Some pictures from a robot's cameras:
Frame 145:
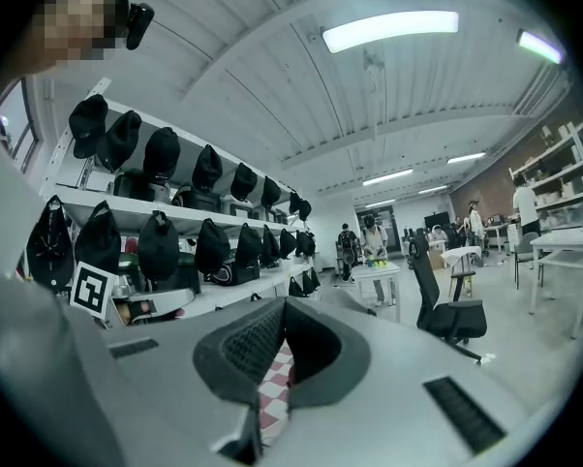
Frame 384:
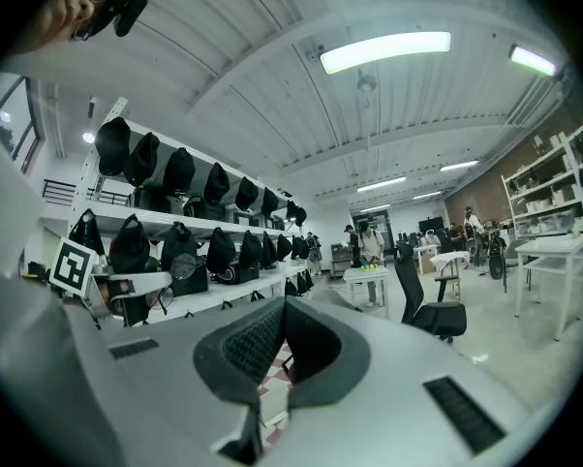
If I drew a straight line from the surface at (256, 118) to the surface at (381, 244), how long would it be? 289cm.
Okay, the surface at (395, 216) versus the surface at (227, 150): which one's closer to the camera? The surface at (227, 150).
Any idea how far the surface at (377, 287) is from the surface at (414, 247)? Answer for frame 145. 158cm.
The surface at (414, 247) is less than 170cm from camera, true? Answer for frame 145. Yes.
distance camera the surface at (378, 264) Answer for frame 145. 202cm.
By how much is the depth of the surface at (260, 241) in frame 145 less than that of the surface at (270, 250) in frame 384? 32cm.
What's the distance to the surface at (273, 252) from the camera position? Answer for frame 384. 114cm.
